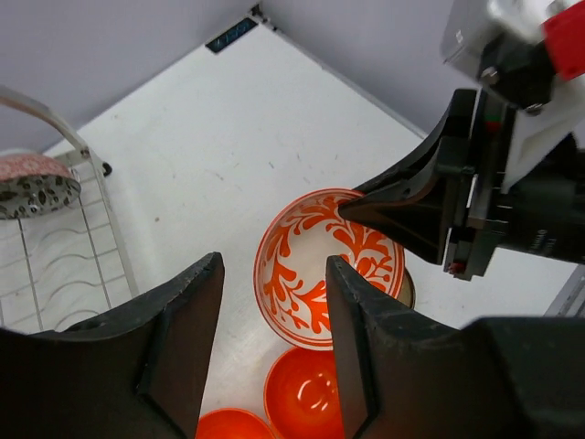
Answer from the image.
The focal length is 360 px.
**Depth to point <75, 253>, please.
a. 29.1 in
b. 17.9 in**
b

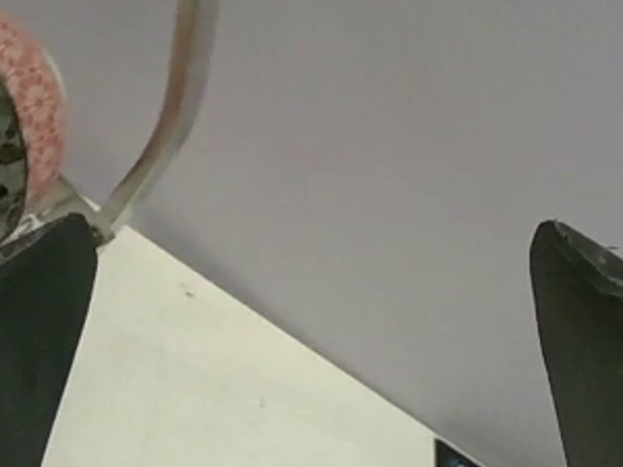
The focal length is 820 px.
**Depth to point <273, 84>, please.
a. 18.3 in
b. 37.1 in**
a

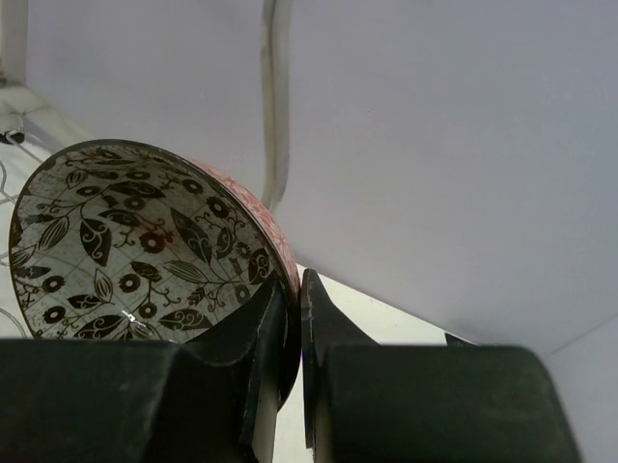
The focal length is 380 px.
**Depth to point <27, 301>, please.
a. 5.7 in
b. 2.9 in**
a

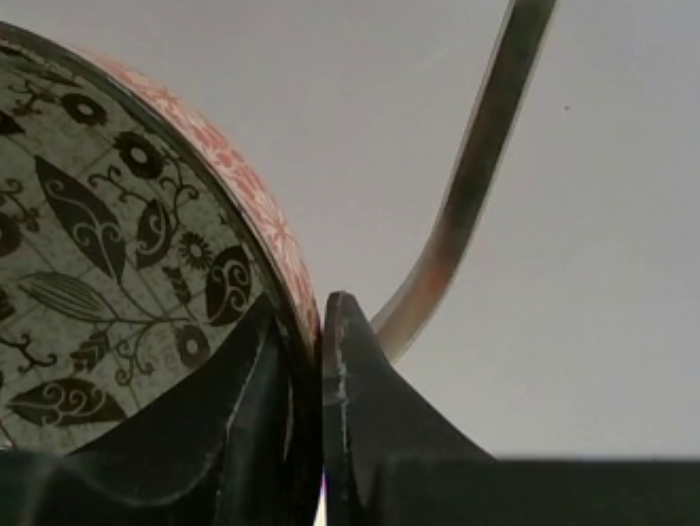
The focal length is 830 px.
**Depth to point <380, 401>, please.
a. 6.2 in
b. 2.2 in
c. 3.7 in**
c

